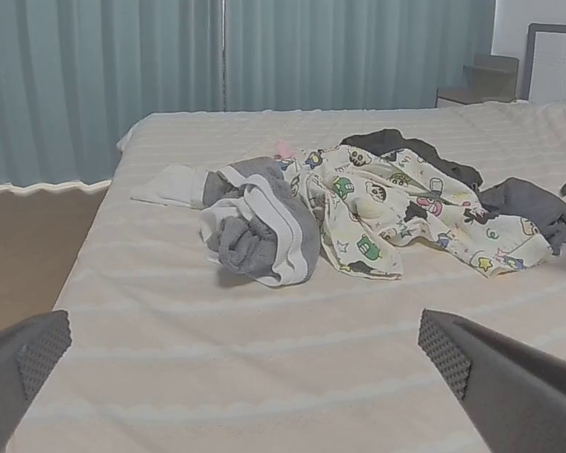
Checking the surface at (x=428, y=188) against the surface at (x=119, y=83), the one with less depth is the surface at (x=428, y=188).
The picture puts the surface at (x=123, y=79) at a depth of 1.5 meters.
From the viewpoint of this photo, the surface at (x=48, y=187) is 1.7 meters away.
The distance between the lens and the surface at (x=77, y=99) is 1.5 meters.
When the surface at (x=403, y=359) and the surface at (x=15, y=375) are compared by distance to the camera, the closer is the surface at (x=15, y=375).
